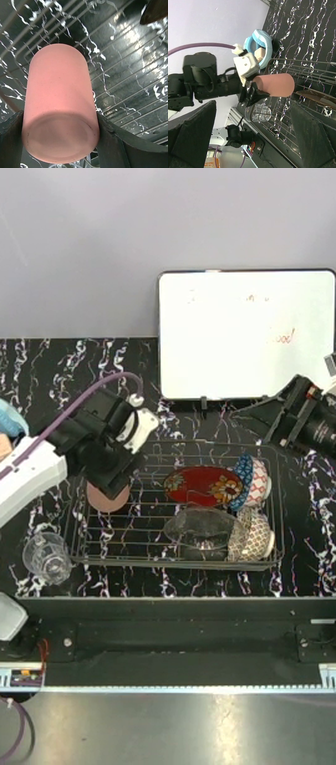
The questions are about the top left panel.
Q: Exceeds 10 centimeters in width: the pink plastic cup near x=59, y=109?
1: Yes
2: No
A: 2
